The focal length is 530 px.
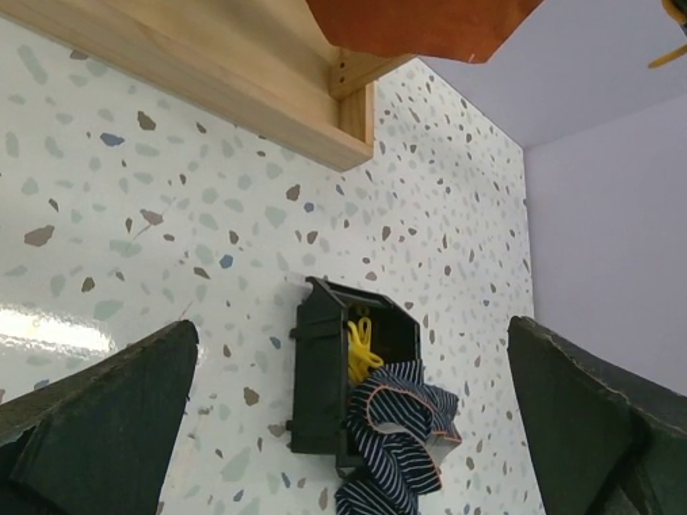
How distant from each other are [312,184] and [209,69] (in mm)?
183

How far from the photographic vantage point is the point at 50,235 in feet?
1.35

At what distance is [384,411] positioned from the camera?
492mm

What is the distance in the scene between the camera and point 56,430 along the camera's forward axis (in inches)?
3.43

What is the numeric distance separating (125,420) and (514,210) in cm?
96.5

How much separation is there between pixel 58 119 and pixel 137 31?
3.73 inches

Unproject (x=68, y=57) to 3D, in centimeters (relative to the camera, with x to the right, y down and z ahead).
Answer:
(-22.7, -16.6, 44.6)

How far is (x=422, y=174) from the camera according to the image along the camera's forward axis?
788 mm

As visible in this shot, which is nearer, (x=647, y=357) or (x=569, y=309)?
(x=647, y=357)

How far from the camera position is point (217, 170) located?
1.732ft

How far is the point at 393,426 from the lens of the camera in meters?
0.49

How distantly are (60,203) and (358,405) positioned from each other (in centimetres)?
29.7

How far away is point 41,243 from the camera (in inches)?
15.94

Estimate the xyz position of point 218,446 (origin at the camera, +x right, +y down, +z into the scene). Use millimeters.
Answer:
(-107, 164, 471)

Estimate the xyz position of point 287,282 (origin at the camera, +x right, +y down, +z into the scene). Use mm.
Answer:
(-57, 26, 562)

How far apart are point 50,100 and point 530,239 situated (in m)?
0.85

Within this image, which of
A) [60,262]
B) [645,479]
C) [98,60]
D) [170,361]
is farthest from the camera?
[98,60]

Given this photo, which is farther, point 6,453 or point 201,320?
point 201,320

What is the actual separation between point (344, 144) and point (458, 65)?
1.261 feet

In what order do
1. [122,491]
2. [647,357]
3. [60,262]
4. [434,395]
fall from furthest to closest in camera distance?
[647,357]
[434,395]
[60,262]
[122,491]

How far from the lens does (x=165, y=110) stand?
1.641ft

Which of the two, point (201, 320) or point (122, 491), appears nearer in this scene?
point (122, 491)

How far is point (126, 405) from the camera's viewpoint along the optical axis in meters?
0.11
